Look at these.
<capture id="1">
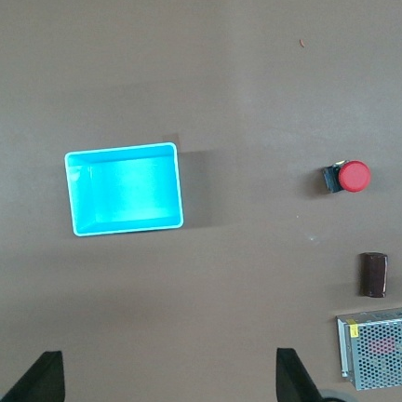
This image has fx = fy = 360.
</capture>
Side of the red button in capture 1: right.
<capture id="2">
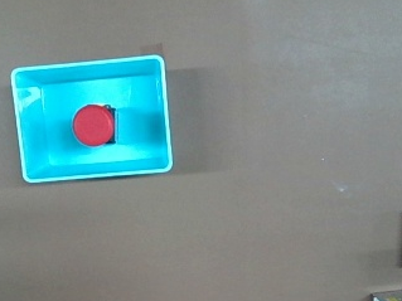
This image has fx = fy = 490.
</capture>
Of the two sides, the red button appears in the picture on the left.
